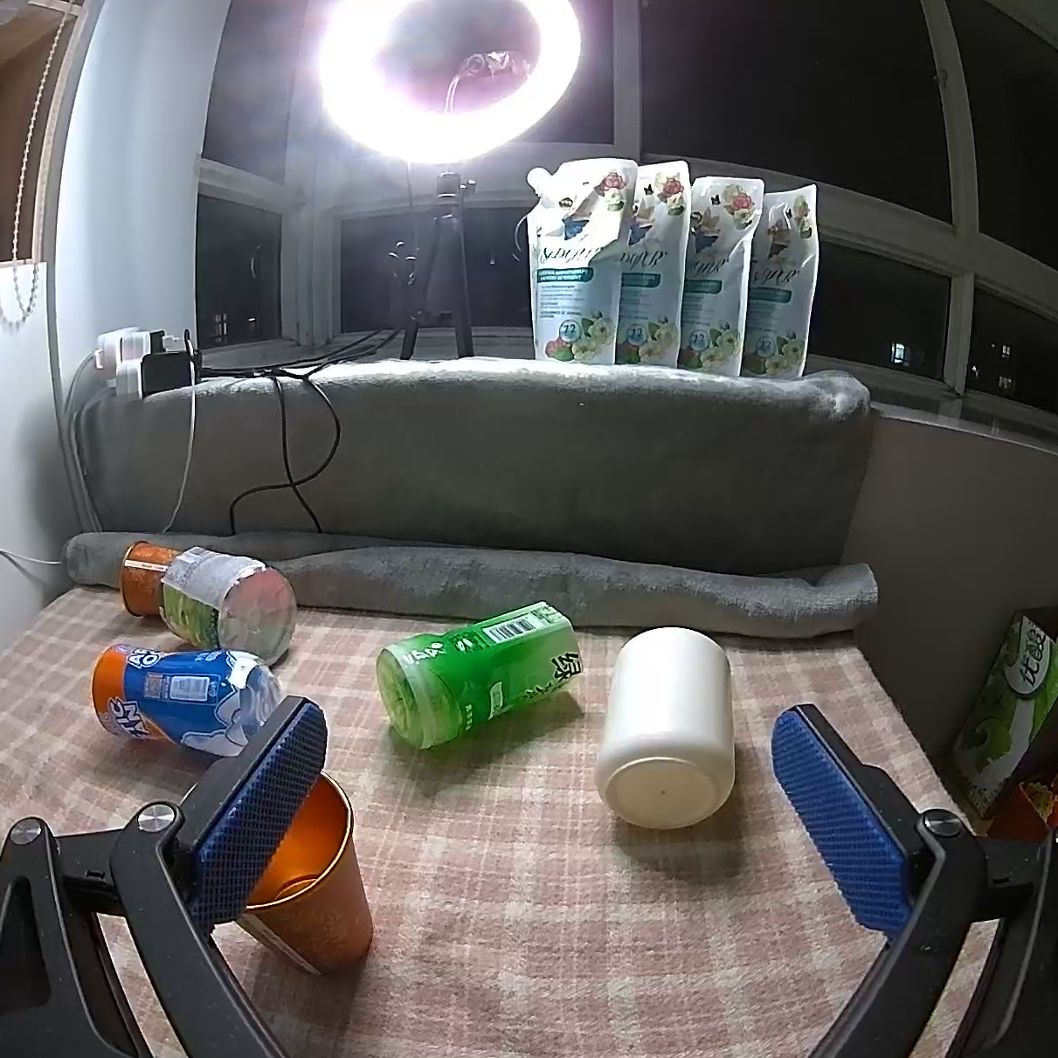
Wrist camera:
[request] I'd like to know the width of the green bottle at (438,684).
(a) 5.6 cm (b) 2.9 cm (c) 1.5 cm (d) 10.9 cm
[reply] a
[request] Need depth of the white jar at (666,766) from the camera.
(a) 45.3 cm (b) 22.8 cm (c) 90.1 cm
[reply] b
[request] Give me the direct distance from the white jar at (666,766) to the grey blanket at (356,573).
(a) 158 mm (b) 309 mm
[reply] b
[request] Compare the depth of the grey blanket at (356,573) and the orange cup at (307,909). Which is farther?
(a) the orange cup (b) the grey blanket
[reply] b
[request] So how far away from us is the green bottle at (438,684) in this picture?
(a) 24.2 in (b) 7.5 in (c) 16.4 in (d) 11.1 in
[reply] d
